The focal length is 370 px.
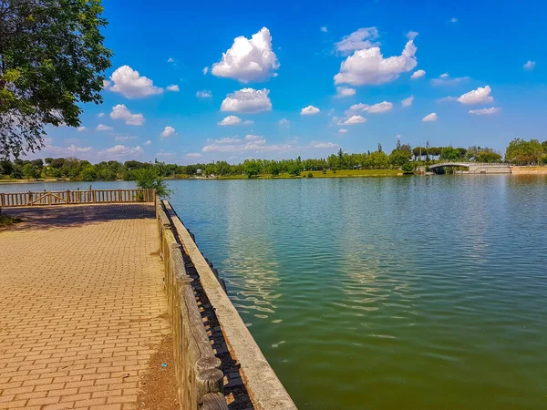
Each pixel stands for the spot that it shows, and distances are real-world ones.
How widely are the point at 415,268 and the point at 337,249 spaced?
394 cm

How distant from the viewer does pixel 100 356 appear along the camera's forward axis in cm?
513

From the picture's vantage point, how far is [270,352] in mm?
7172

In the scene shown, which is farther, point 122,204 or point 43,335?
point 122,204

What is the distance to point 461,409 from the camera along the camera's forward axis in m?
5.45

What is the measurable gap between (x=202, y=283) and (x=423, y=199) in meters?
37.7

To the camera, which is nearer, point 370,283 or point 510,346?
point 510,346

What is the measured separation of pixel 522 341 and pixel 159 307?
24.2 feet

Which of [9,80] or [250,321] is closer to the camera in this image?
[250,321]

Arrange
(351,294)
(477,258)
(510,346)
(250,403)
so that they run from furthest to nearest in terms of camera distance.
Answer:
1. (477,258)
2. (351,294)
3. (510,346)
4. (250,403)

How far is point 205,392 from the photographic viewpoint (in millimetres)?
2449

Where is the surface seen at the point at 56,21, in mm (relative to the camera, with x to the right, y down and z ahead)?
(-10204, -8657, 17250)

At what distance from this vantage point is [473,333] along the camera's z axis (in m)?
7.78

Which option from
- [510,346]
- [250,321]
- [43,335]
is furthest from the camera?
[250,321]

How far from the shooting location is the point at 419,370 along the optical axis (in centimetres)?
646

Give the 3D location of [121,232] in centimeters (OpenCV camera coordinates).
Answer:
(-682, 125, 1644)

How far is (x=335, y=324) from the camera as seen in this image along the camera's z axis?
834 centimetres

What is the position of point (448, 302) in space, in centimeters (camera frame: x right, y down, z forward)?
(460, 254, 959)

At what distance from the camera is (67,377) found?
460cm

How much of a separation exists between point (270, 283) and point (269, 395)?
8.22m

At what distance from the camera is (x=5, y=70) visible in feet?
50.1

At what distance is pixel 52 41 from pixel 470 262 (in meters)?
20.3

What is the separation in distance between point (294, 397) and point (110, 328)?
322 cm
